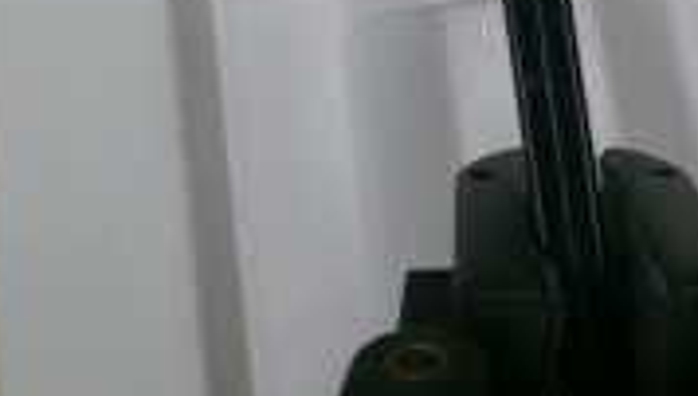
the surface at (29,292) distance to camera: 14.5 centimetres.
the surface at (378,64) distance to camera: 13.7 centimetres.
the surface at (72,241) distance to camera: 14.4 centimetres.
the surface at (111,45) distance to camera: 14.1 centimetres.
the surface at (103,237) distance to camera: 14.3 centimetres.
